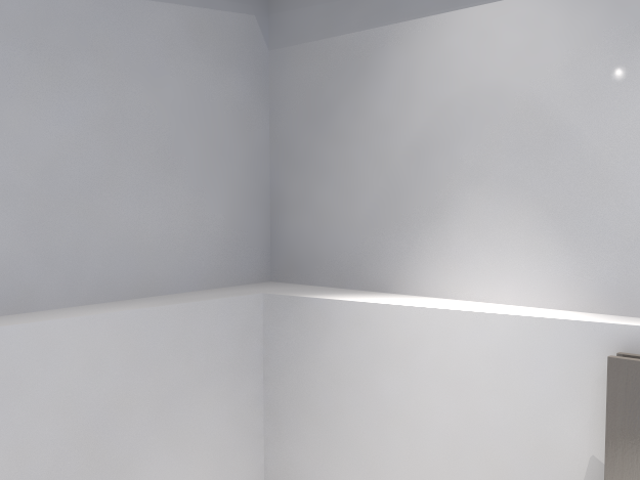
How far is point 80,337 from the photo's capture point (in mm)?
2683

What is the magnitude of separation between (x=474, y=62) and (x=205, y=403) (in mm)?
1429

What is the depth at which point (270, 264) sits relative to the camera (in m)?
3.57

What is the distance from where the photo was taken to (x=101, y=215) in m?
2.94

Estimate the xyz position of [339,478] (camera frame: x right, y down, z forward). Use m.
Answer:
(0.06, 0.80, 3.08)

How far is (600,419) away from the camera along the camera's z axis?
2.58 meters

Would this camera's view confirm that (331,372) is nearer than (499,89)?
No

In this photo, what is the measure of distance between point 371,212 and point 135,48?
99cm

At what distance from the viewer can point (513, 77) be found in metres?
2.84

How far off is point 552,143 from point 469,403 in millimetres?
827

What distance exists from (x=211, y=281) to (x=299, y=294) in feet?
1.18

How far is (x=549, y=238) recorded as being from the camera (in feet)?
9.18

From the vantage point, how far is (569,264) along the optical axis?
2761 millimetres

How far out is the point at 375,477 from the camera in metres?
3.00

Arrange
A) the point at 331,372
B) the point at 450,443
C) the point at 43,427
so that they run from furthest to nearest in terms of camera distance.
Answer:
1. the point at 331,372
2. the point at 450,443
3. the point at 43,427

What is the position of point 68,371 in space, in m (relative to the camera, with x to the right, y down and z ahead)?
(-0.74, 0.39, 2.66)

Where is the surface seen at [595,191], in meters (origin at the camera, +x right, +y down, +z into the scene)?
(0.81, -0.14, 2.70)

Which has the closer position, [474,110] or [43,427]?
[43,427]

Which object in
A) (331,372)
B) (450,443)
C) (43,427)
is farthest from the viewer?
(331,372)

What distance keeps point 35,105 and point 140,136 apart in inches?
16.4

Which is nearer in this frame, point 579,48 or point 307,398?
point 579,48

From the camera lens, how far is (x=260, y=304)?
3210 mm

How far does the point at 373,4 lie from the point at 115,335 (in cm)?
144
